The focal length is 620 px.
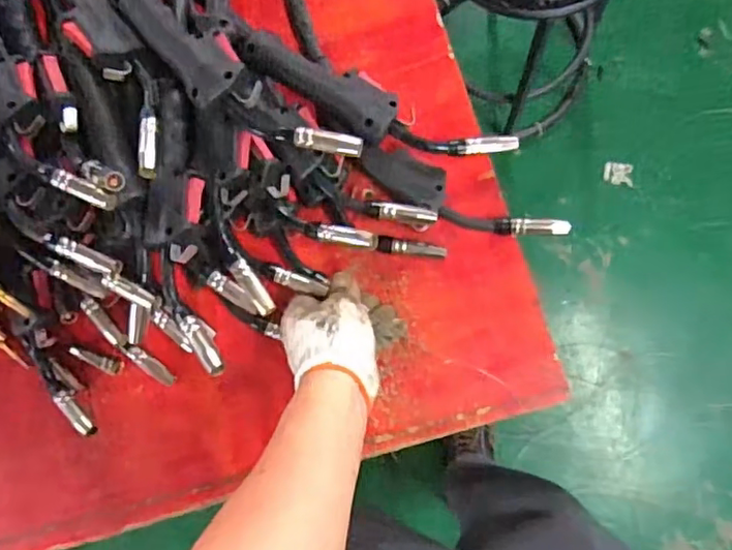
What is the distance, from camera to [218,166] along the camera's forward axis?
551 mm

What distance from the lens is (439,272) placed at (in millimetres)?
599

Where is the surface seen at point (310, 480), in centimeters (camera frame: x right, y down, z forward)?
(-3.6, 13.3, 40.0)

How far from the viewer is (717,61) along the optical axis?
131.5 cm

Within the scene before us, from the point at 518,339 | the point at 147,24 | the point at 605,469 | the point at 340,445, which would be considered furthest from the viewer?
the point at 605,469

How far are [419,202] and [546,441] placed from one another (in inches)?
34.81

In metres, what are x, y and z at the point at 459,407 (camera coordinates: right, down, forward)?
(0.089, 0.127, 0.589)

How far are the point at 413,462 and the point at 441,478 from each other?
0.234 ft

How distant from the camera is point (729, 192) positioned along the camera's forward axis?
1312mm

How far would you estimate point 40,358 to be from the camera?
598mm

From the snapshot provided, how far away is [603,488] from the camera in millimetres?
1285

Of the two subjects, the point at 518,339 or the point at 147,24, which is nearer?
the point at 147,24

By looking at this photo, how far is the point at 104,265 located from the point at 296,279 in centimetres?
16.7

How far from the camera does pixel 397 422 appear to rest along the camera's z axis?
594 millimetres

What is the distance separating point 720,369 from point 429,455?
638 millimetres

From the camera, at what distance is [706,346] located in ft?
4.280

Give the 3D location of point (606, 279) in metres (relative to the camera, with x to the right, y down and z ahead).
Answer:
(0.513, 0.010, 1.319)

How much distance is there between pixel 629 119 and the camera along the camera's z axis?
1.336m

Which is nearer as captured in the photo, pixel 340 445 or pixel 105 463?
pixel 340 445

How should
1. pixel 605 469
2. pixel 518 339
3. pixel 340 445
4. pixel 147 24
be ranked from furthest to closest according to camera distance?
pixel 605 469 > pixel 518 339 > pixel 147 24 > pixel 340 445

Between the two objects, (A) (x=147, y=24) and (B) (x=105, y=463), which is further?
(B) (x=105, y=463)

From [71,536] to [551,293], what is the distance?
1.013 metres

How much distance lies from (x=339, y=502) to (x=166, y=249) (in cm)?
25.2
